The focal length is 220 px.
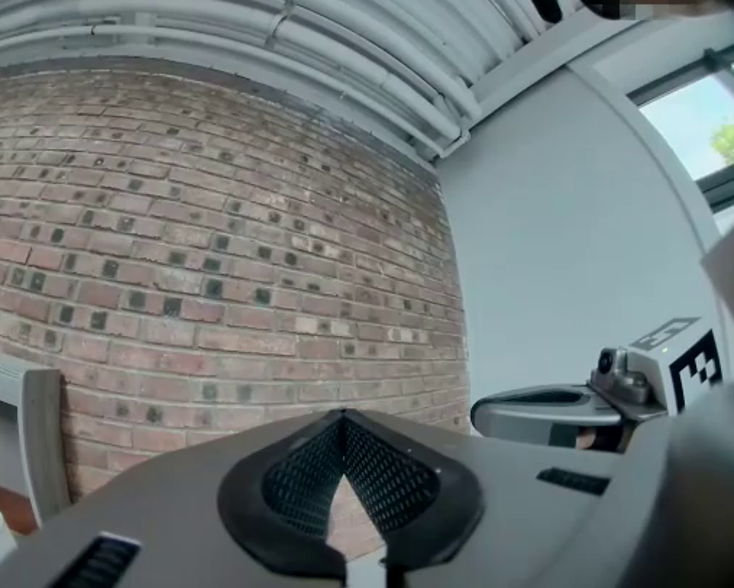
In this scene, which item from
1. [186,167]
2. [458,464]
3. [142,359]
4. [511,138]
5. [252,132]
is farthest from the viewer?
[511,138]

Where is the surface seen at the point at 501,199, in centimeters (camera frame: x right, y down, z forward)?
(69.0, -48.3, 100.0)

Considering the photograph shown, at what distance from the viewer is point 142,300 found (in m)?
0.320

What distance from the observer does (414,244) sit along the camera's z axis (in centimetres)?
93.8

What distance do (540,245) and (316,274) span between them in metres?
0.948

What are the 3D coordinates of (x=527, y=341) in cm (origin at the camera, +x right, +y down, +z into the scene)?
(68.0, 18.8, 81.5)

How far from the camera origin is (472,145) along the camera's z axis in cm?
115.6

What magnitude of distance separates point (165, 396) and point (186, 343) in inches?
4.66

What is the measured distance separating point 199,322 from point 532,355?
1.139m

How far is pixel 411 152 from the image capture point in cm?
122.4

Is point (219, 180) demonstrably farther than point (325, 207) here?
No

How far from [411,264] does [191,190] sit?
2.585ft

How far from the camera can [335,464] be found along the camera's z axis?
8.6cm

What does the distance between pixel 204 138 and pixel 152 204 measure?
28.8 cm

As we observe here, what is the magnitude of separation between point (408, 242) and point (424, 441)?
35.48 inches

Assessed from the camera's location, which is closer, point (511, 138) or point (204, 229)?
point (204, 229)

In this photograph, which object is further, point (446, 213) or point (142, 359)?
point (446, 213)

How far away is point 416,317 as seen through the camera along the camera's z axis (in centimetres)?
81.4

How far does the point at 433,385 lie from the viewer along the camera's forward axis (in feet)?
2.580

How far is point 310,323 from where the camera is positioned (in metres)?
0.552

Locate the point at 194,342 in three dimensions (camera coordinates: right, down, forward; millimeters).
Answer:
(-361, 100, 371)

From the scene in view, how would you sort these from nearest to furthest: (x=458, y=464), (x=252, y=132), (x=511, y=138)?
(x=458, y=464) → (x=252, y=132) → (x=511, y=138)

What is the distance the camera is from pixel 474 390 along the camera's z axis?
934mm
